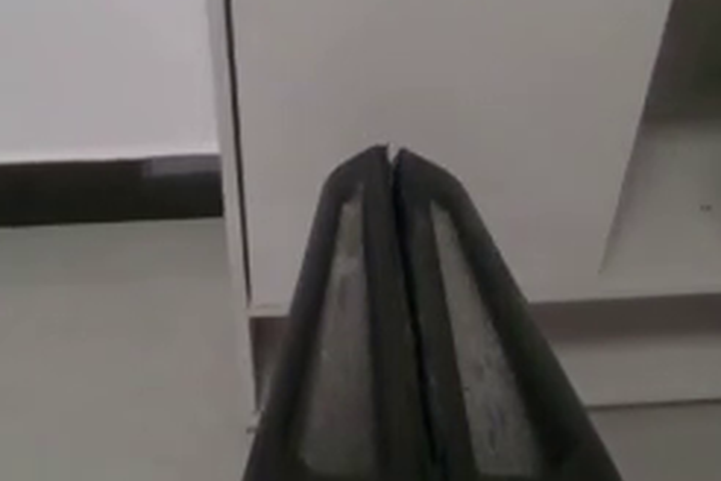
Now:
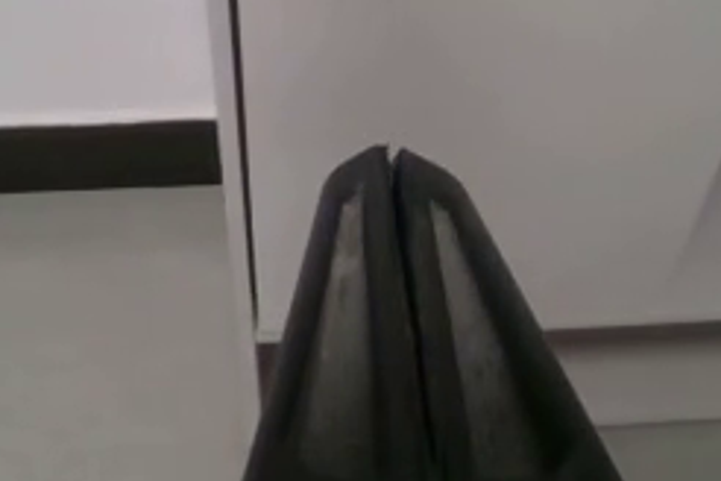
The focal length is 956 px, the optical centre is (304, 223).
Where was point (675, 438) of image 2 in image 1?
[628, 416]
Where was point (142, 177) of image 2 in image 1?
[148, 207]
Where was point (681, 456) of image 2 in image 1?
[634, 430]
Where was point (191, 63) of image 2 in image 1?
[192, 100]
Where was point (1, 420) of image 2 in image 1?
[25, 412]
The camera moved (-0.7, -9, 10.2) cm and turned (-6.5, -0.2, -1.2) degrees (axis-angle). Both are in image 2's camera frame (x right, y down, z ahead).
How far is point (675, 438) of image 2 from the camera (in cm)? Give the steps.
In image 1: (628, 416)
Lens distortion: small
Without the rotation = (628, 416) rotated by (6.5, 0.2, 1.2) degrees = (623, 312)
Shift in y = 312 - 438 = -126 px
Pixels from centre = 312 - 223 = 89 px
Depth = (focal length × move down - pixels from centre × move ahead) / shift = (956 × (-9) - 89 × 10.2) / (-126) = (-8604 - 907.8) / (-126) = -9511.8 / (-126) = 75.5 cm
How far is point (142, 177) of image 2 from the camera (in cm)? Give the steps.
In image 1: (148, 207)
Lens distortion: small
Without the rotation = (148, 207) rotated by (6.5, 0.2, 1.2) degrees = (152, 95)
Shift in y = 95 - 177 = -82 px
Pixels from centre = 95 - 223 = -128 px
Depth = (focal length × move down - pixels from centre × move ahead) / shift = (956 × (-9) - (-128) × 10.2) / (-82) = (-8604 - (-1305.6)) / (-82) = -7298.4 / (-82) = 89.0 cm
